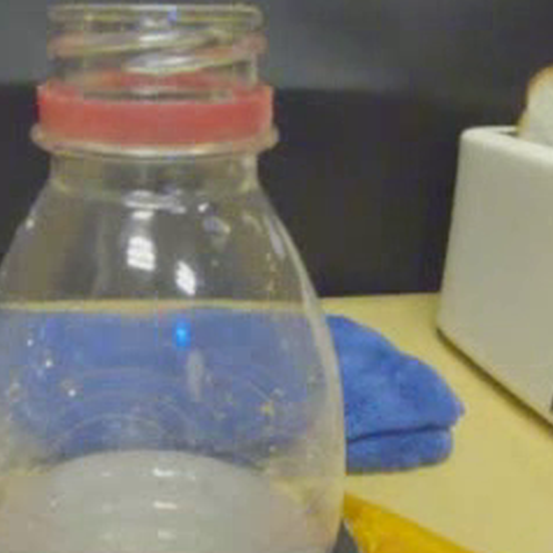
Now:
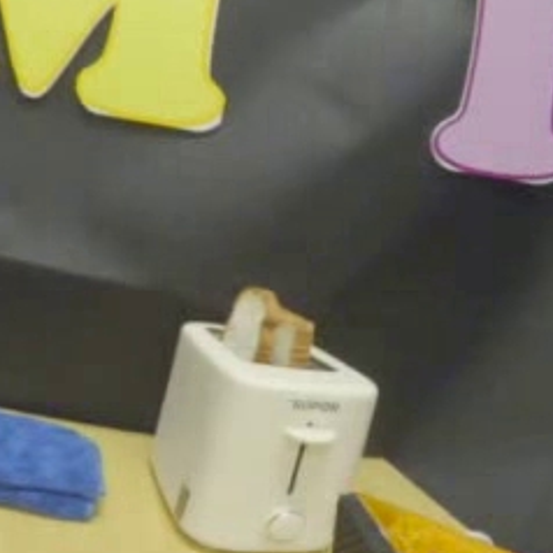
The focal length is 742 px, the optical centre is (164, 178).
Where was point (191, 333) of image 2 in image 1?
[488, 143]
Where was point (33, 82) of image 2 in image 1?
out of view
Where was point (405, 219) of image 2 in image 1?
out of view
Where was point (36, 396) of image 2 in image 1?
hidden
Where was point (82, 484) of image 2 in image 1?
[428, 404]
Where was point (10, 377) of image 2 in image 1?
hidden
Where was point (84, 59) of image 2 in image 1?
out of view
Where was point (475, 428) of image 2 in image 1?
out of view
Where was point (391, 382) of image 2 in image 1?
out of view
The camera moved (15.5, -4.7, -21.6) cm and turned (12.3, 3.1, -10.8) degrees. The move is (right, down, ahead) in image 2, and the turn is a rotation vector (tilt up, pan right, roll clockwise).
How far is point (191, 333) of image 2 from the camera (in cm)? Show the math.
In image 1: (488, 143)
Lens distortion: too large to triangulate
Depth by eye ≈ 63.8 cm
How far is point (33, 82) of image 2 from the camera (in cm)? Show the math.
In image 1: out of view, so can't triangulate
Depth by eye ≈ 74.7 cm
